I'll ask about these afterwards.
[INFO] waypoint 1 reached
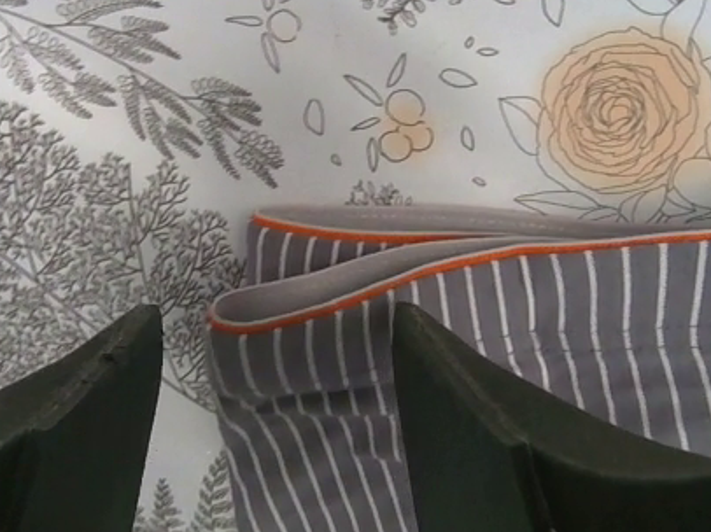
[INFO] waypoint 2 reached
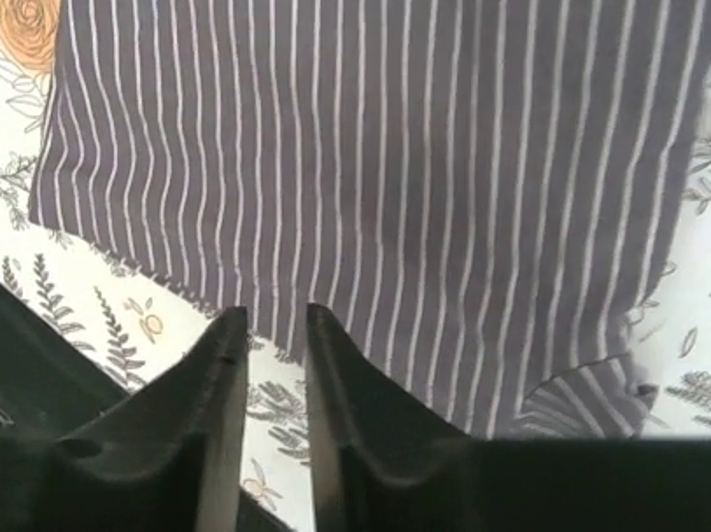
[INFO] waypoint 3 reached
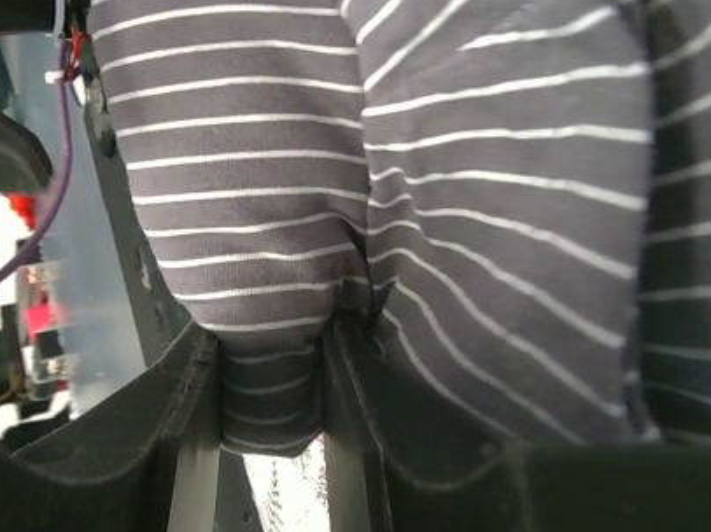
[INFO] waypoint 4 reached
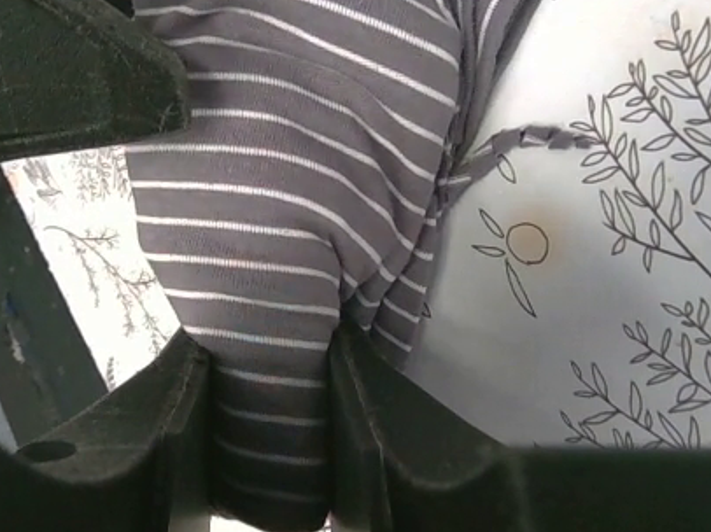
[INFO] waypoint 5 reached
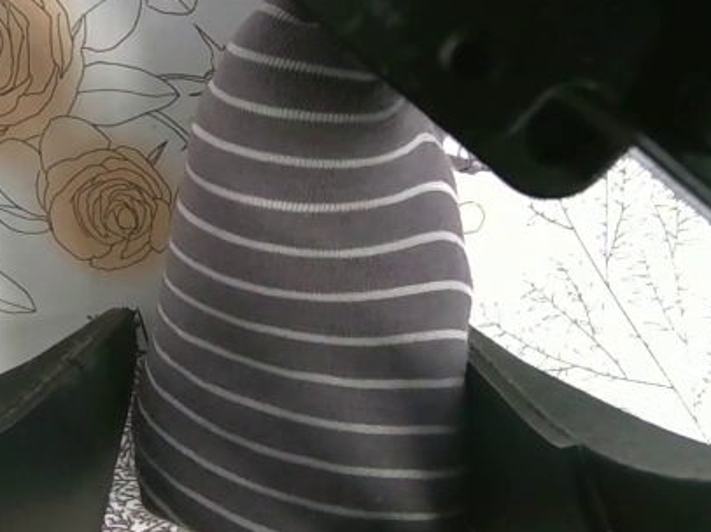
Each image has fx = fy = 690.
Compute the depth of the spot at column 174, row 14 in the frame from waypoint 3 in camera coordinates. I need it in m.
Roughly 0.109 meters from the viewpoint.
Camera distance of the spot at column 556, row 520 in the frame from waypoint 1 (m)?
The camera is 0.065 meters from the spot at column 556, row 520 in the frame from waypoint 1.
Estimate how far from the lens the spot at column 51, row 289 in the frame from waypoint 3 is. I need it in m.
Depth: 0.718 meters.
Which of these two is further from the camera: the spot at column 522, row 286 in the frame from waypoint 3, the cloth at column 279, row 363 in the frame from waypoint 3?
I think the cloth at column 279, row 363 in the frame from waypoint 3.
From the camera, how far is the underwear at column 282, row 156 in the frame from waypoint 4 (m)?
Somewhere near 0.114 meters.
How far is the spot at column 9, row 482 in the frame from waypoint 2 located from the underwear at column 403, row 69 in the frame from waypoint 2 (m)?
They're about 0.165 meters apart.
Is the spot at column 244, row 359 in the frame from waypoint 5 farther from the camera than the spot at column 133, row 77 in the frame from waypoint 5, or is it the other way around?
The spot at column 133, row 77 in the frame from waypoint 5 is the more distant one.
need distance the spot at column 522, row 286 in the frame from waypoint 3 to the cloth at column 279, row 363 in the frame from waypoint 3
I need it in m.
About 0.053 meters.
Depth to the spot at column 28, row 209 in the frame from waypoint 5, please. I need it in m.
I'd say 0.135 meters.
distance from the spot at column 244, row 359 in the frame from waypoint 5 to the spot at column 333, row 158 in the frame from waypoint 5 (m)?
It's about 0.034 meters.
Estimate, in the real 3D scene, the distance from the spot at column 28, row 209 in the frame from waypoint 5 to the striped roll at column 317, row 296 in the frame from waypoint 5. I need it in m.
0.072 meters
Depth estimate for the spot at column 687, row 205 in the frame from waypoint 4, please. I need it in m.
The spot at column 687, row 205 in the frame from waypoint 4 sits about 0.114 meters away.
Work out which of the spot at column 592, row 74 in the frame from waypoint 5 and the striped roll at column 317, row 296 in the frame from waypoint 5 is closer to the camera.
The spot at column 592, row 74 in the frame from waypoint 5 is closest.
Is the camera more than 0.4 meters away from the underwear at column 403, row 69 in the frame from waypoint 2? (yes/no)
no
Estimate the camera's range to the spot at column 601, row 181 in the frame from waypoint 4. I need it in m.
I'd estimate 0.122 meters.
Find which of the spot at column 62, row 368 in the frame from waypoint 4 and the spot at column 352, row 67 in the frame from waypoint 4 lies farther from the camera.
The spot at column 62, row 368 in the frame from waypoint 4, it's more distant.
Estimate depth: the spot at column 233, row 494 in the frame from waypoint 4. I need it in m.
About 0.122 meters.
